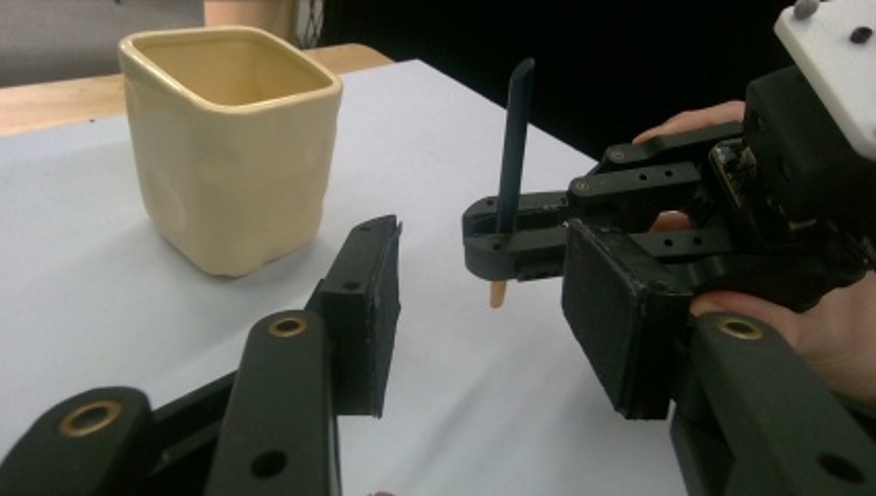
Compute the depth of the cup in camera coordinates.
208 millimeters

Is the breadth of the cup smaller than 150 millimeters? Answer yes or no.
yes

